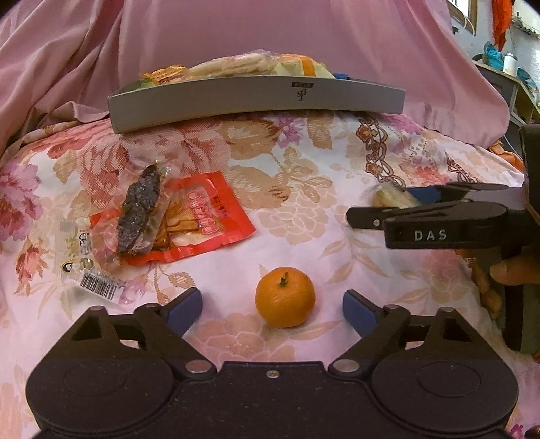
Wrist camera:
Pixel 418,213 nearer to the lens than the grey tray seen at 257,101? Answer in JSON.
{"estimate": true}
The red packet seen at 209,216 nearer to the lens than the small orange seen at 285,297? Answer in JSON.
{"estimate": false}
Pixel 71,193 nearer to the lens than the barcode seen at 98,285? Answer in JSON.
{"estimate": false}
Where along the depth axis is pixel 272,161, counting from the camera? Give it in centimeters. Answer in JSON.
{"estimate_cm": 24.3}
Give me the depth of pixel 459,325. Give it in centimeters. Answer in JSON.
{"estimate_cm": 6.9}
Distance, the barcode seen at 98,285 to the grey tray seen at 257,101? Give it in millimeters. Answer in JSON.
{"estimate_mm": 200}
